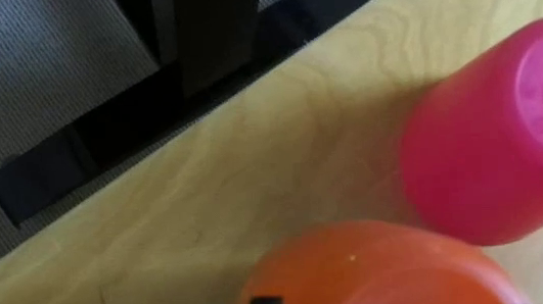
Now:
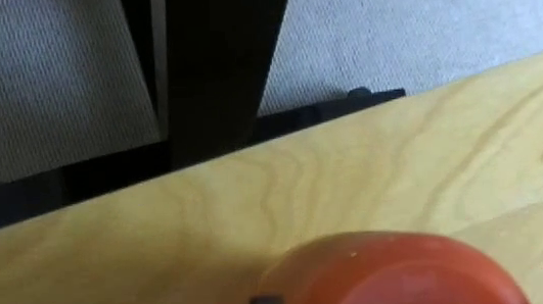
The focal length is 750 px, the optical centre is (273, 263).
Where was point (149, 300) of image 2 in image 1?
[303, 184]
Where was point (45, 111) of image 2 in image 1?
[32, 73]
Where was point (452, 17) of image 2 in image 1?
out of view
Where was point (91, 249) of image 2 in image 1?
[235, 151]
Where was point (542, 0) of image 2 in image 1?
out of view
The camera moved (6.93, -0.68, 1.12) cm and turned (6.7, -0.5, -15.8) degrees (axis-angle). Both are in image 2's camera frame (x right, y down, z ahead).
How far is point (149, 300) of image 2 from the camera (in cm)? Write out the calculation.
Same point in image 1: (303, 184)
Lens distortion: small
Without the rotation = (303, 184) rotated by (-6.7, 0.5, 15.8) degrees = (318, 283)
Shift in x = 318 - 149 = 169 px
Pixels from centre = 318 - 273 = 45 px
Depth = (focal length · move right - pixels from centre · move ahead) / shift = (750 · 6.93 - 45 · 1.12) / 169 = (5197.5 - 50.4) / 169 = 5147.1 / 169 = 30.5 cm
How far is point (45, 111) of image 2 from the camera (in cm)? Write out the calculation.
Same point in image 1: (32, 73)
Lens distortion: small
Without the rotation = (32, 73) rotated by (-6.7, 0.5, 15.8) degrees = (93, 108)
Shift in x = 93 - 45 = 48 px
Pixels from centre = 93 - 273 = -180 px
Depth = (focal length · move right - pixels from centre · move ahead) / shift = (750 · 6.93 - (-180) · 1.12) / 48 = (5197.5 - (-201.6)) / 48 = 5399.1 / 48 = 112.5 cm
